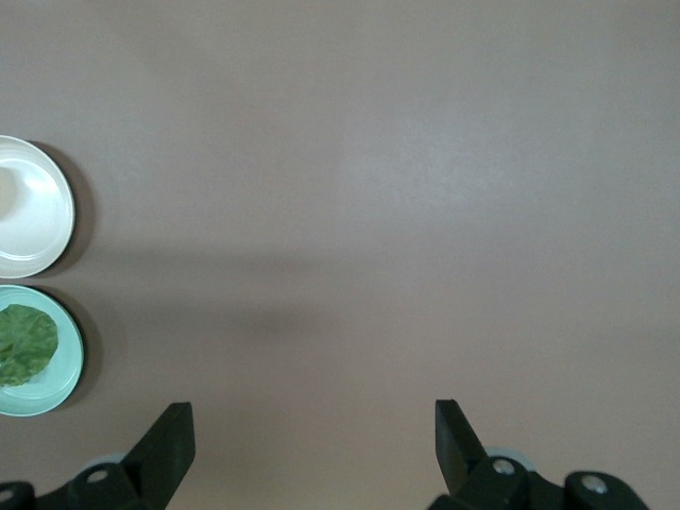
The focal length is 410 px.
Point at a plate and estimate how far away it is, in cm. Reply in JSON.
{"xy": [36, 197], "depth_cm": 57.7}
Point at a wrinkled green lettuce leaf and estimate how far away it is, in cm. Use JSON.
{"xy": [29, 340], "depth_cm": 59.2}
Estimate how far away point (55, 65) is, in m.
0.562
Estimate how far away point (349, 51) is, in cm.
54.5
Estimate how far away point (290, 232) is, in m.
0.577
